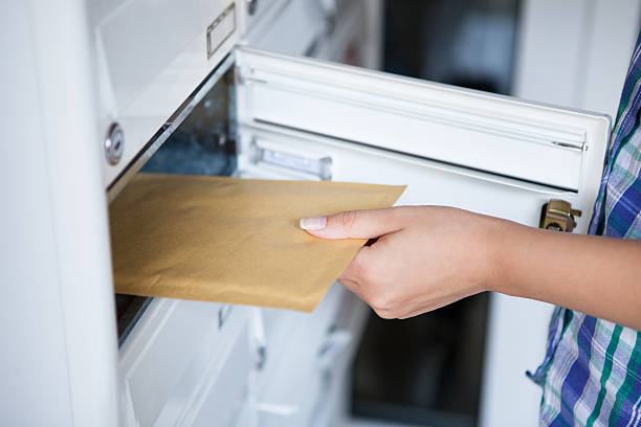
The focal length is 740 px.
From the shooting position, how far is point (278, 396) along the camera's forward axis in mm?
1250

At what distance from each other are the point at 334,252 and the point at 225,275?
0.10 m

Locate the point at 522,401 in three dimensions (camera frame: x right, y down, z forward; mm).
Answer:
(524, 488, 1928)

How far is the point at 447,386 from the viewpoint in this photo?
219 cm

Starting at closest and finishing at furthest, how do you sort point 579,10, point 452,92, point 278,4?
point 452,92, point 278,4, point 579,10

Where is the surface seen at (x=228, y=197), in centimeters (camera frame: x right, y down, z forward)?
(-10, -2, 81)

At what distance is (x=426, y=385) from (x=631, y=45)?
1115 millimetres

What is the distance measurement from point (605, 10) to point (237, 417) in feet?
3.73

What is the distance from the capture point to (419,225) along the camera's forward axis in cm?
72

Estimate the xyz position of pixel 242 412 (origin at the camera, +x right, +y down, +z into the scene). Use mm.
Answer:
(-116, 297, 1104)

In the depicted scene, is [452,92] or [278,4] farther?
[278,4]

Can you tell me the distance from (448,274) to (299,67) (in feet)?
0.98

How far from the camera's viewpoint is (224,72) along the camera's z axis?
0.89m

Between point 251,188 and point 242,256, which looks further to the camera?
point 251,188

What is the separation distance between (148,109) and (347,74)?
0.27 metres

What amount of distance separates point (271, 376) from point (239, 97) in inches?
20.5

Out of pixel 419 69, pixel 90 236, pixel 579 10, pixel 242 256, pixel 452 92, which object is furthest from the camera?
pixel 419 69

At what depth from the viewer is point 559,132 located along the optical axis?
791mm

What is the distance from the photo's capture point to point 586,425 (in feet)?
2.76

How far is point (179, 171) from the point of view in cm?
93

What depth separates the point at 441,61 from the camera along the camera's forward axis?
1.87 meters

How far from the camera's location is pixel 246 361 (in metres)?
1.08
